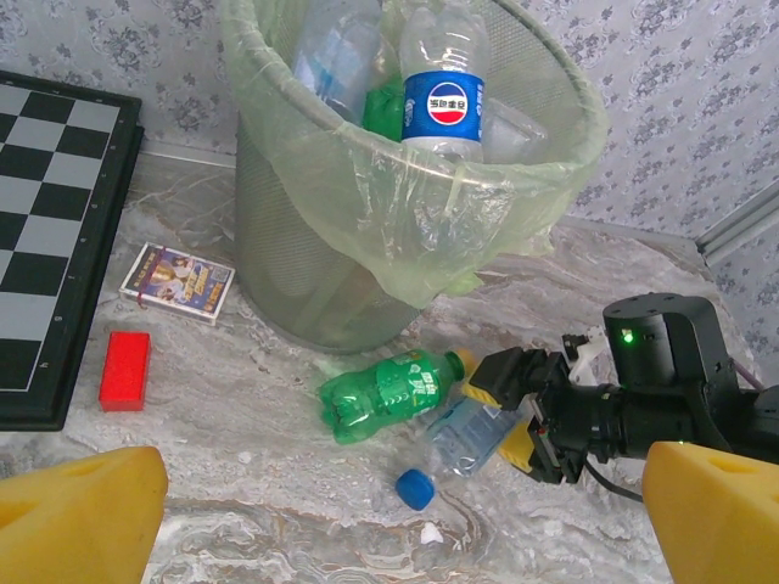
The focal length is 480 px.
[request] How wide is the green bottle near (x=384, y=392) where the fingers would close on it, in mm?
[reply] 57 mm
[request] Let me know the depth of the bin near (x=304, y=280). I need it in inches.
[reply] 15.2 in
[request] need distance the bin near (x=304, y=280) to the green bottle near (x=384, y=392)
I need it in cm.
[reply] 12.3 cm
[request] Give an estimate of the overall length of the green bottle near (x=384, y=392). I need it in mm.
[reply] 148 mm
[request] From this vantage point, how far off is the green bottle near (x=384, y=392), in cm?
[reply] 42.5 cm
